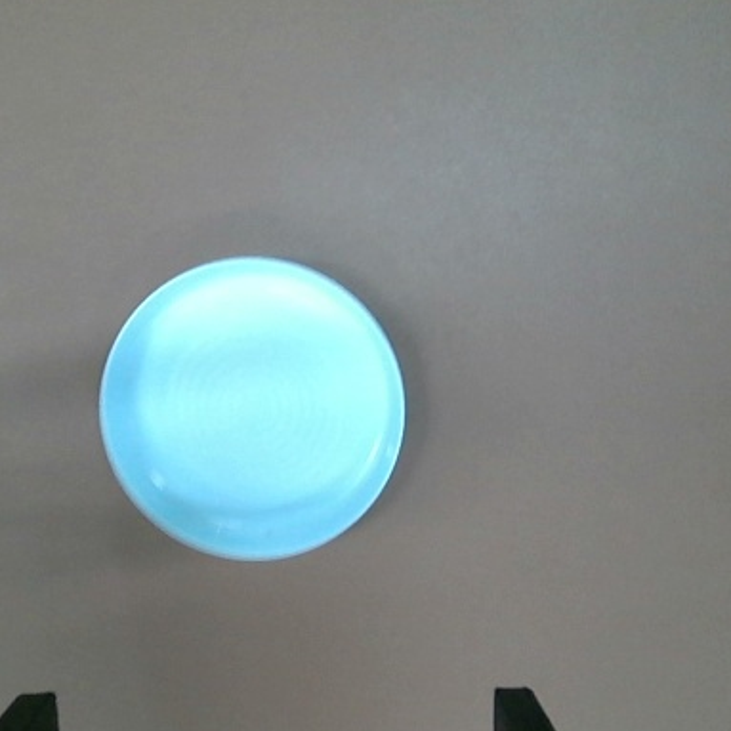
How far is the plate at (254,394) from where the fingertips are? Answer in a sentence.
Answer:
The gap is 12.1 inches.
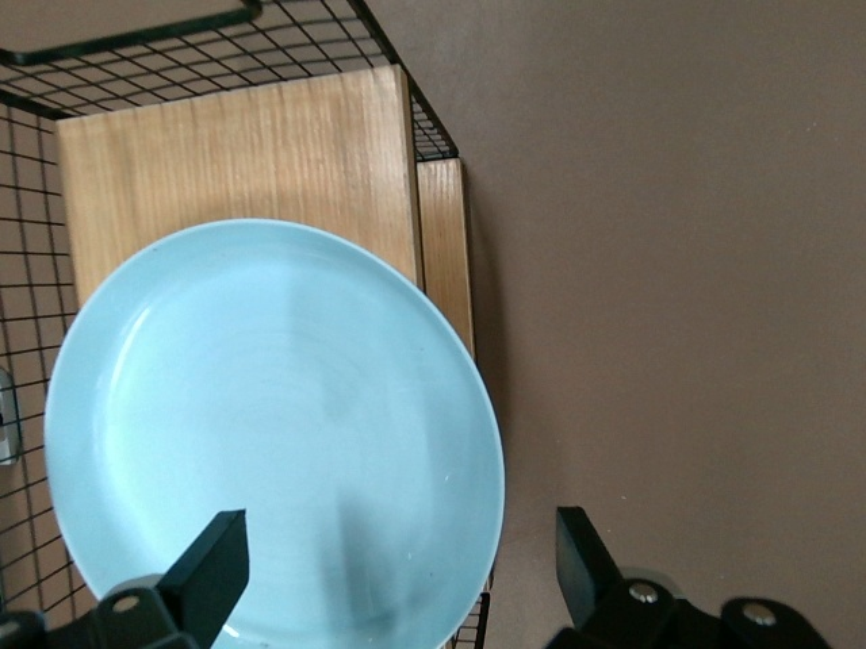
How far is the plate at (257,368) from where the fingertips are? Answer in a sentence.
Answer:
The gap is 3.3 inches.
